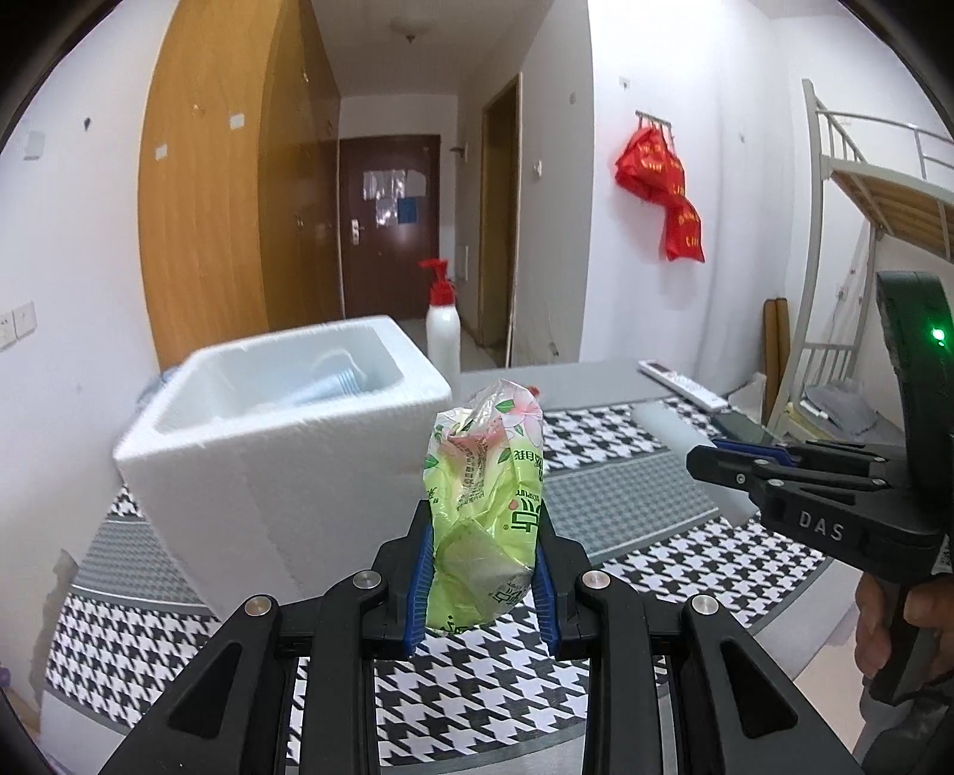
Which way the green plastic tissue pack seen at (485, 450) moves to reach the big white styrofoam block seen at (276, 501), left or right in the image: left.
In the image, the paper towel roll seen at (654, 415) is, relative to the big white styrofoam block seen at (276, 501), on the right.
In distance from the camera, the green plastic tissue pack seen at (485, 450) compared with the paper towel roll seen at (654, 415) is closer.
